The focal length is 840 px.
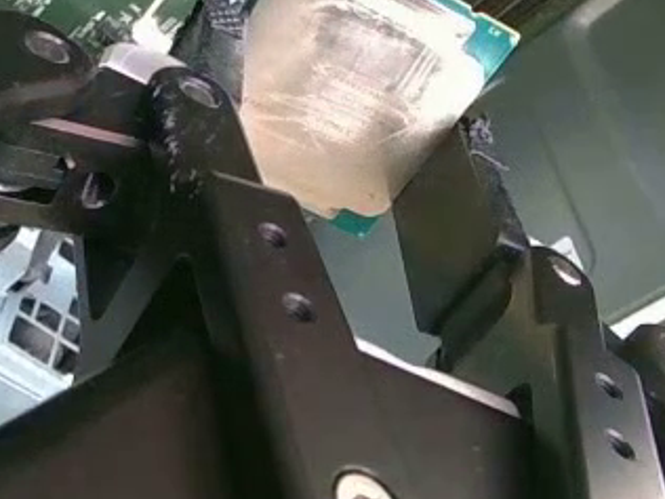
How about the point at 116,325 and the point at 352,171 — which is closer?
the point at 116,325

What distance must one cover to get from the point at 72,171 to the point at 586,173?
0.20 meters

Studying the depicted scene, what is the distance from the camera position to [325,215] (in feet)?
0.52

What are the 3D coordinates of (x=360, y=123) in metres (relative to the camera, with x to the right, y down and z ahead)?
(0.005, -0.022, 0.146)

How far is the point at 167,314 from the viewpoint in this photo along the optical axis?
0.310 ft

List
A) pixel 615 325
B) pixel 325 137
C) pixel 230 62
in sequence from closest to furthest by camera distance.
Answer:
pixel 230 62, pixel 325 137, pixel 615 325

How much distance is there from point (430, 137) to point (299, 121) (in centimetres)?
2.4

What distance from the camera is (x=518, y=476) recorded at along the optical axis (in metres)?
0.09

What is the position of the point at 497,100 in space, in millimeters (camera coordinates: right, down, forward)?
(63, -58, 321)

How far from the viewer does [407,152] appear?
15.1 cm

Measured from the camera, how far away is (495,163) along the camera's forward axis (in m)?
0.14

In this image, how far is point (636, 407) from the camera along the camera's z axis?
9.7 centimetres

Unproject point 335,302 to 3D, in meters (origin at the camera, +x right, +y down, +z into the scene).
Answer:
(0.000, 0.005, 0.084)

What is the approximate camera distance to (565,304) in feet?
0.36

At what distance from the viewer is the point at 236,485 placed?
69 mm

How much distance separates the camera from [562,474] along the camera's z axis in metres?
0.08

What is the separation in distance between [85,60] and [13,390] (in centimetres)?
25.7

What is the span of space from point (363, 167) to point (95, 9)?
0.20 metres

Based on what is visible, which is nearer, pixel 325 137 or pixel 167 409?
pixel 167 409

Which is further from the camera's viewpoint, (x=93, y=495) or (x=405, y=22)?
(x=405, y=22)

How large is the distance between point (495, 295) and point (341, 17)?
0.165 ft

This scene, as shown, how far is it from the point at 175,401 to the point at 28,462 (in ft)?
0.05

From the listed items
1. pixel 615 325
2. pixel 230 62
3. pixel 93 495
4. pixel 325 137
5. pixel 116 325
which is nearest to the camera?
pixel 93 495
